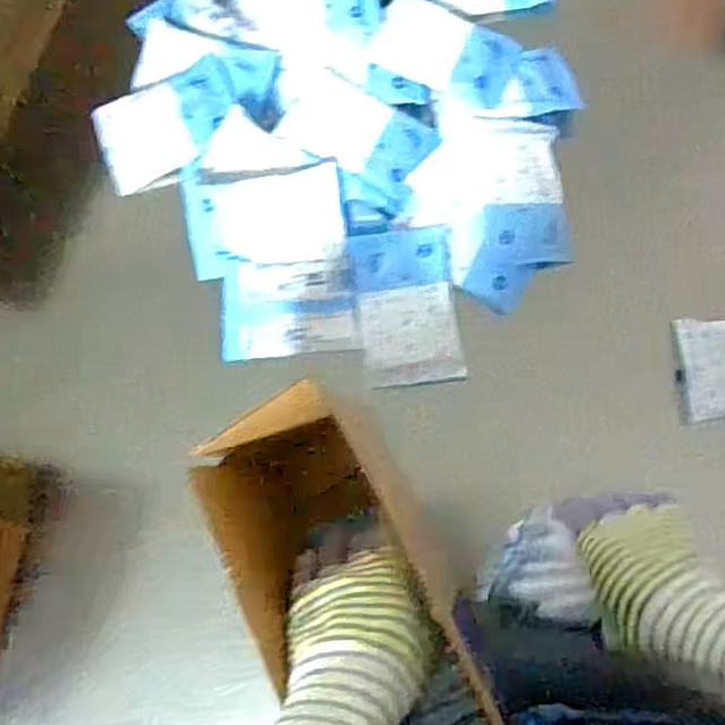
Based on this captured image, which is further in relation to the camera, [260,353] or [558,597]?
[260,353]

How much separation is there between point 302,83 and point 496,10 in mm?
219

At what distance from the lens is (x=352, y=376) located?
24.74 inches

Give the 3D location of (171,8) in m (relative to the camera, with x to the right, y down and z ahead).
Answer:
(-0.195, -0.361, 0.725)

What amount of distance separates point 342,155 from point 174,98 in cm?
18.0

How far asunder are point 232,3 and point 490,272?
379 millimetres

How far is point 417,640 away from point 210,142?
1.537ft

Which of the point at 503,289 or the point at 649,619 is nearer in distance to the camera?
the point at 649,619

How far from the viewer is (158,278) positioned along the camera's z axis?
0.886 meters

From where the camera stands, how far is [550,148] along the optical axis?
647 mm

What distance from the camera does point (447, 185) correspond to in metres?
0.651

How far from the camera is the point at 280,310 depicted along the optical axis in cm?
65.0

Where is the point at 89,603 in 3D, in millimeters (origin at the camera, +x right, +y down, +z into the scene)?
(-314, 277, 886)

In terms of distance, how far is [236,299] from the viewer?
65.0 cm

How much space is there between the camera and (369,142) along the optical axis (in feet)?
2.150

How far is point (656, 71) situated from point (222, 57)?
576 mm

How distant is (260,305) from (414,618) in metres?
0.318

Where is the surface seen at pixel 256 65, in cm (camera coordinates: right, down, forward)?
(-10.2, -28.6, 68.4)

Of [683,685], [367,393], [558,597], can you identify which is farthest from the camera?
[367,393]

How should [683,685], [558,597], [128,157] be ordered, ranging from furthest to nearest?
1. [128,157]
2. [558,597]
3. [683,685]

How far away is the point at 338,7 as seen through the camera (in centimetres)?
67.6

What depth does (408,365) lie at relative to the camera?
0.613 meters

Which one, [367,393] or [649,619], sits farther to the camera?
[367,393]
